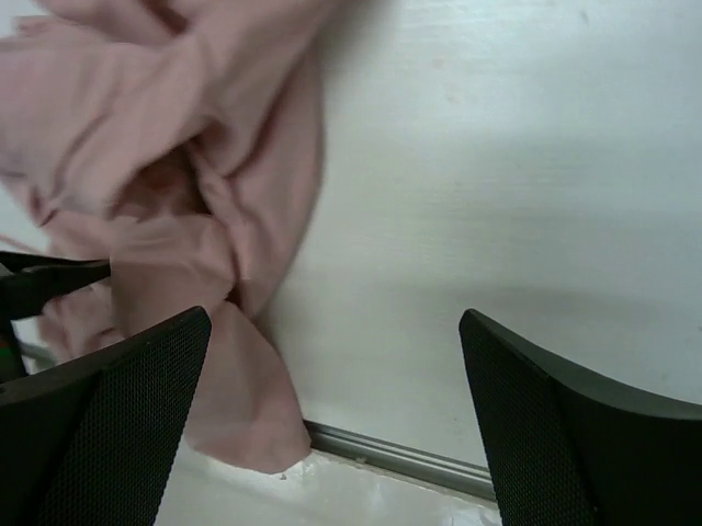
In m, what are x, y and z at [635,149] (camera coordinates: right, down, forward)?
(0.151, -0.065, 0.228)

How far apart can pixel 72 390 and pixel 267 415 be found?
326mm

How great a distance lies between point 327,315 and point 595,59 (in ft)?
0.793

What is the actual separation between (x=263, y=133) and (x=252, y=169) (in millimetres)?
27

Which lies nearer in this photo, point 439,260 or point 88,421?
point 88,421

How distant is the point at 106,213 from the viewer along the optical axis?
0.279 m

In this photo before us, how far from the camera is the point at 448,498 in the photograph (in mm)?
360

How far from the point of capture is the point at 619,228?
0.800ft

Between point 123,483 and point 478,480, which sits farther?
point 478,480

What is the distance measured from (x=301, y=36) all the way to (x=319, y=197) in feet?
0.347

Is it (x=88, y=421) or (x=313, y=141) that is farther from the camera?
(x=313, y=141)

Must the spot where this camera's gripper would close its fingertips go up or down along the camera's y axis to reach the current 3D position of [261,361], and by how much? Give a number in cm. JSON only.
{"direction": "down", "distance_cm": 6.0}

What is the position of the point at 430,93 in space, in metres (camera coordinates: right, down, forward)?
(0.047, -0.107, 0.259)

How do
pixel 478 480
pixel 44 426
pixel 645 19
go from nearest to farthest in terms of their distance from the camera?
pixel 44 426 → pixel 645 19 → pixel 478 480

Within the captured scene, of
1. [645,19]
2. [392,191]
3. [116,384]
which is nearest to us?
[116,384]

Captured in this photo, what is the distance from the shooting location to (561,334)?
0.279 meters

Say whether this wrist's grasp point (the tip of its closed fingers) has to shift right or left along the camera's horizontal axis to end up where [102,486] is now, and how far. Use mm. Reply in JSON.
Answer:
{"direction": "left", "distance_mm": 45}

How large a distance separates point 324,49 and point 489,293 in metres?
0.192

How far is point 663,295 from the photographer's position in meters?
0.247

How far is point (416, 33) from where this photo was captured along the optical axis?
251 millimetres

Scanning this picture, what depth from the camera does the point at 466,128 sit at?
25.8cm

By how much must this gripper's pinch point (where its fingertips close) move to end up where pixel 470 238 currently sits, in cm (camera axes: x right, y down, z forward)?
(8.3, -3.8, 13.1)

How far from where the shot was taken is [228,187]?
0.312 metres

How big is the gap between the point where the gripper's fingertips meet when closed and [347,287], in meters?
0.182

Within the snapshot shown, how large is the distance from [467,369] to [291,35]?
0.209 metres

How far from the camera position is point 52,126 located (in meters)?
0.268

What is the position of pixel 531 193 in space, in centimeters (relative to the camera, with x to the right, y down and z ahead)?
(10.7, -4.6, 25.6)
